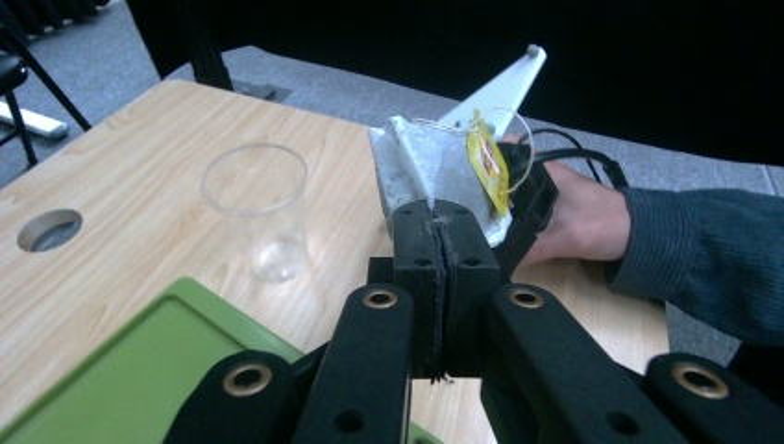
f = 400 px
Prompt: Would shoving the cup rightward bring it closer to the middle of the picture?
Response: yes

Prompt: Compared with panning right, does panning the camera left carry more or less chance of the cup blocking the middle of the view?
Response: more

